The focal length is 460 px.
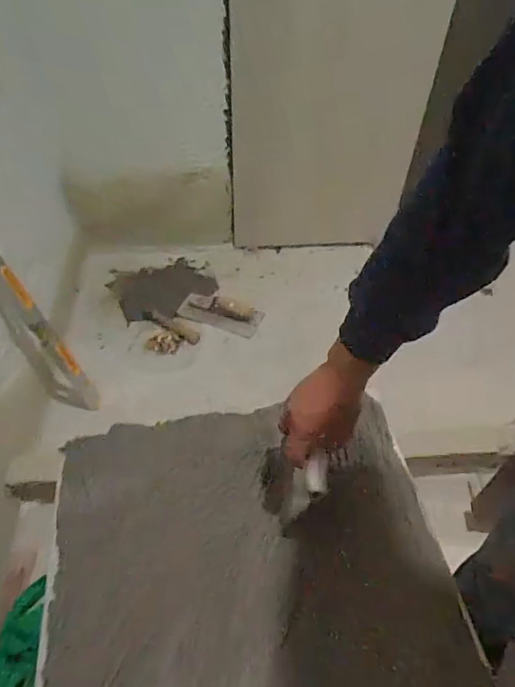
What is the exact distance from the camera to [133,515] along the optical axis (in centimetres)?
65.4

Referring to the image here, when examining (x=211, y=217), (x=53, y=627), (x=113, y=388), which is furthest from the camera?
(x=211, y=217)

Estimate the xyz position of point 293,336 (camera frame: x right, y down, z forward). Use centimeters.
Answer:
(12.0, -2.4, 153.7)

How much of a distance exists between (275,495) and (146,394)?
0.833 metres

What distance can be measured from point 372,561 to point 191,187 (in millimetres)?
1384

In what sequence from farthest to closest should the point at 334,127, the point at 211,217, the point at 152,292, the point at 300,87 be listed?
the point at 211,217 → the point at 152,292 → the point at 334,127 → the point at 300,87

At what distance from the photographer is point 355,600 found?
0.639 m

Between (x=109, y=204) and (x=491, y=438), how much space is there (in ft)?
4.554

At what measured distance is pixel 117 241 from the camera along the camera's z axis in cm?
173.8

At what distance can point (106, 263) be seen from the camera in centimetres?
177.0

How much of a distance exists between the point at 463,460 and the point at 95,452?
35.14 inches

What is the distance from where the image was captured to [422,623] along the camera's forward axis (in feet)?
2.065

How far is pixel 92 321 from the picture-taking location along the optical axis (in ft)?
5.148

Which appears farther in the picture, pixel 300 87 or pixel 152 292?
pixel 152 292

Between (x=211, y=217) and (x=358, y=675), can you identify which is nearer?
(x=358, y=675)

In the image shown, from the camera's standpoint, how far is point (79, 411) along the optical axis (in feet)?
4.256

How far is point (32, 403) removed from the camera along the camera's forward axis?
48.25 inches

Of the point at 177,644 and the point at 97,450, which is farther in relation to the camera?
the point at 97,450

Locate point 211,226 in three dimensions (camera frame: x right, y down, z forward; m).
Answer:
(-0.195, -0.501, 1.979)

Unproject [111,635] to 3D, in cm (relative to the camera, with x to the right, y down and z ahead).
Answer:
(-17.5, 35.2, 55.9)

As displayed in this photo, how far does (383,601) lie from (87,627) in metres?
0.387

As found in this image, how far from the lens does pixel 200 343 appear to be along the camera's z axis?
151.2 centimetres

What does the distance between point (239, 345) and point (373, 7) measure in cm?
127.2
